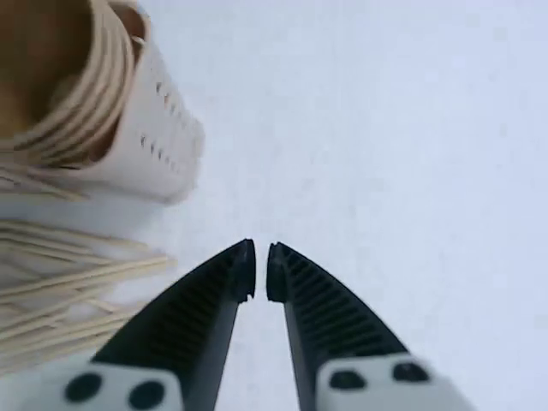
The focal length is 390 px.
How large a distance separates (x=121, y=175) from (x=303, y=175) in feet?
0.53

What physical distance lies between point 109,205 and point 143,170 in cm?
13.3

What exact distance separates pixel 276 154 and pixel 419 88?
133mm

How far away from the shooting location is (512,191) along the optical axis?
1.029 ft

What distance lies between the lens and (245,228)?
30.8cm

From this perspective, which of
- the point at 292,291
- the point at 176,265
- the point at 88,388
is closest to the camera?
the point at 88,388

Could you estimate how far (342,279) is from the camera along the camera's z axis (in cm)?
30.5

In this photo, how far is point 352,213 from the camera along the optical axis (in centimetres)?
31.0

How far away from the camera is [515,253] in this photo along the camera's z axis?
1.011 ft

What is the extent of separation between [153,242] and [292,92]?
16.6 cm

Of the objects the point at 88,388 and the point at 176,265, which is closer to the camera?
the point at 88,388

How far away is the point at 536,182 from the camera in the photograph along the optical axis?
0.32 meters

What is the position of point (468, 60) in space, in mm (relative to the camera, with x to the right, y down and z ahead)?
(157, -123, 327)

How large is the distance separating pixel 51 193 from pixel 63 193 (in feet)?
0.04

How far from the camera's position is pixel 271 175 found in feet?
1.03

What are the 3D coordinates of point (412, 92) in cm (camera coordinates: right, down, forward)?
(10.8, -9.5, 32.3)

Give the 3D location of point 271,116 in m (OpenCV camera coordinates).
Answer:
(-0.009, -0.074, 0.319)

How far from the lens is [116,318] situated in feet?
0.98

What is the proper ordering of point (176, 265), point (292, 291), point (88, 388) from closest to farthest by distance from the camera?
point (88, 388), point (292, 291), point (176, 265)

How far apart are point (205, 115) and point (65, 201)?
13.1cm

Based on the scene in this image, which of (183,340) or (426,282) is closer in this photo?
(183,340)

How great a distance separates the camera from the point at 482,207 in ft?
1.02

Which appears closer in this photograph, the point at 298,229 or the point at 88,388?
the point at 88,388
